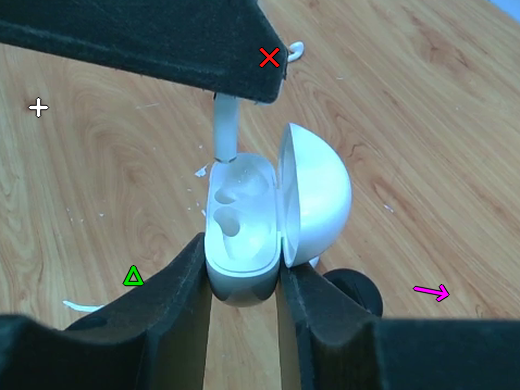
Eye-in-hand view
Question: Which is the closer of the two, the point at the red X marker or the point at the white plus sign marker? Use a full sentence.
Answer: Out of the point at the red X marker and the point at the white plus sign marker, closest to the camera is the point at the red X marker.

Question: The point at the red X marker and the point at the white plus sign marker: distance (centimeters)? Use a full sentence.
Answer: The estimated distance from the point at the white plus sign marker to the point at the red X marker is 35.9 cm.

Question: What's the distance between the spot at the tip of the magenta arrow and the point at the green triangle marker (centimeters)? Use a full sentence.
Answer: The Euclidean distance from the spot at the tip of the magenta arrow to the point at the green triangle marker measures 22.8 cm.

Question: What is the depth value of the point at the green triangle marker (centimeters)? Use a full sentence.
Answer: The camera sees the point at the green triangle marker at a depth of 29.9 cm.

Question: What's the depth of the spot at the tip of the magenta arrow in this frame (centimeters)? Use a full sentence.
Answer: Measured from the camera, the spot at the tip of the magenta arrow is 31.3 cm away.

